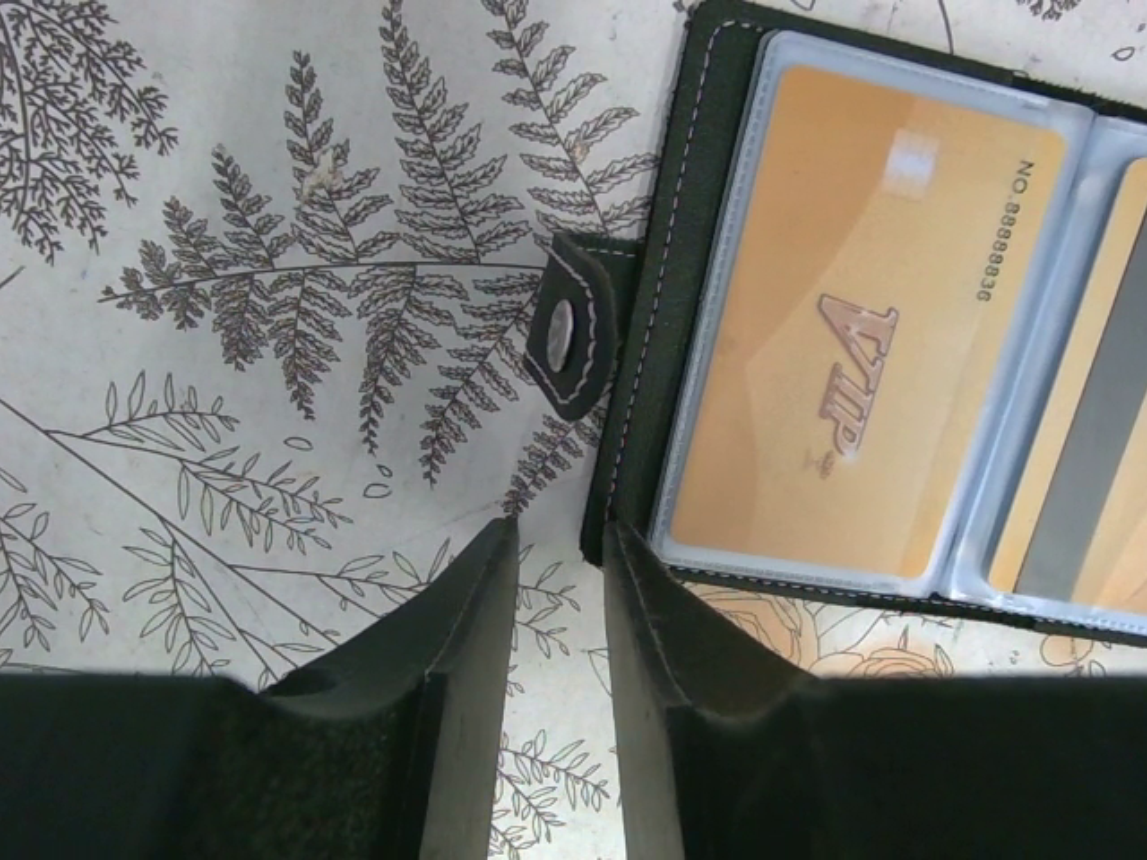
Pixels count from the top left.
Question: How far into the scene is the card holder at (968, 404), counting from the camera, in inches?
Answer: Maybe 5.7in.

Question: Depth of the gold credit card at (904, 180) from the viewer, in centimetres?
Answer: Estimated at 13.2cm.

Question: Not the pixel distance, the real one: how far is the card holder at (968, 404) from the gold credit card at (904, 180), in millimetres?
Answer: Roughly 44mm.

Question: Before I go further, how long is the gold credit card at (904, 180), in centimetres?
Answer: It's about 8.5cm long.

